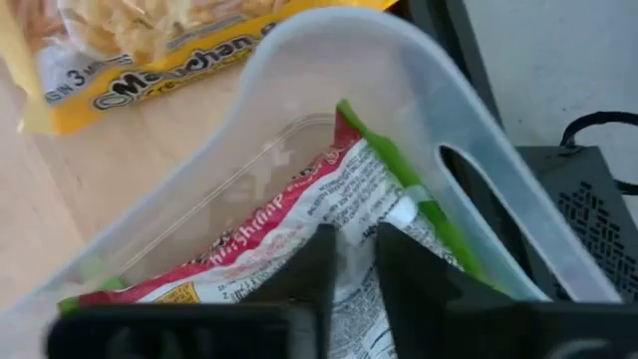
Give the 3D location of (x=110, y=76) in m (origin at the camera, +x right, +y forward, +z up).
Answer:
(-0.075, 0.114, 0.038)

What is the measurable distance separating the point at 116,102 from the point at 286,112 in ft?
0.213

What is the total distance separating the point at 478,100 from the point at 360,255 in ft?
0.232

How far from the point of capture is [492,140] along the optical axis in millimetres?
122

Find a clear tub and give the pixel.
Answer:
[439,111]

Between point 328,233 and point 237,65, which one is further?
point 237,65

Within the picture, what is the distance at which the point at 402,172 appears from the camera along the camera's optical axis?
0.113m

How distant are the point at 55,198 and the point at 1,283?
0.144 feet

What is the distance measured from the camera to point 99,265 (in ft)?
0.421

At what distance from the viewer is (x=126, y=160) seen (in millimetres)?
126

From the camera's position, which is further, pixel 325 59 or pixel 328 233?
pixel 325 59

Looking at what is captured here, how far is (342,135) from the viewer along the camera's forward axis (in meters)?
0.116

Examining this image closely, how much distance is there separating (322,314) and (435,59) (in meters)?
0.098

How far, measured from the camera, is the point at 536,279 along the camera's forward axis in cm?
12.7

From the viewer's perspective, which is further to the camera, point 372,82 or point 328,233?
point 372,82

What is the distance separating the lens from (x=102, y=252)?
0.129 m

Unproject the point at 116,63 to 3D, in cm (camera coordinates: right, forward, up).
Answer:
(-7.1, 11.1, 4.2)

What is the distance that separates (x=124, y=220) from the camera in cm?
12.9
